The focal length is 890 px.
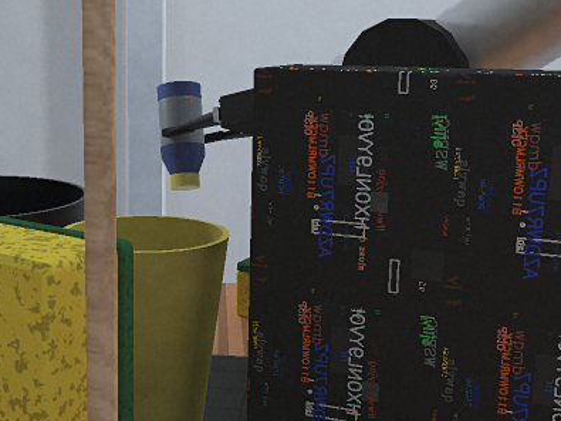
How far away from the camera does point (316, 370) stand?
0.407 m

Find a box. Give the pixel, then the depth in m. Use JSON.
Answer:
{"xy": [442, 283], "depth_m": 0.383}

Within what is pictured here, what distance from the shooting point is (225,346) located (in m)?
0.599

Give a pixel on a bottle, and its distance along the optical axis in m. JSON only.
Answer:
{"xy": [183, 145], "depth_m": 0.862}

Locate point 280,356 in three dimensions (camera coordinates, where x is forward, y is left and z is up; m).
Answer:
(0.411, 0.000, -0.067)

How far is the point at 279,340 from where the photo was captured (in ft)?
1.346

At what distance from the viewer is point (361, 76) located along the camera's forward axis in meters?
0.378

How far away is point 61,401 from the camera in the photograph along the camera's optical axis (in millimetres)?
225

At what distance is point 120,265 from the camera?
9.47 inches

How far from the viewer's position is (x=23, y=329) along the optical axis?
0.222 m

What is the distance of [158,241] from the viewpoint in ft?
1.602

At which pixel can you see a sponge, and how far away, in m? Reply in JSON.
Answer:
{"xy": [7, 384], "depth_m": 0.228}
